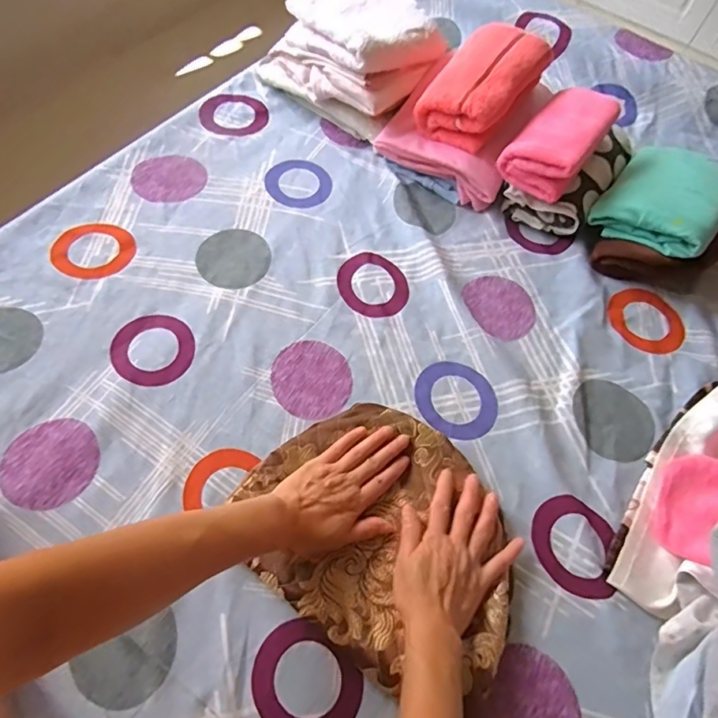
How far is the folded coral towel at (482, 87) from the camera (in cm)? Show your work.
Edge pixels: (526, 32), (433, 139)
True span ≈ 19.5 cm
Apparent span = √((526 − 433)² + (139 − 32)²) = 142 px
Focal length ≈ 500 px
Distance = focal length × true span / apparent span = 500 × 19.5 / 142 = 68.7 cm
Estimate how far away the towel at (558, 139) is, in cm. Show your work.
Edge pixels: (593, 91), (520, 190)
True span ≈ 16.2 cm
Apparent span = √((593 − 520)² + (190 − 91)²) = 123 px
Distance = focal length × true span / apparent span = 500 × 16.2 / 123 = 65.9 cm
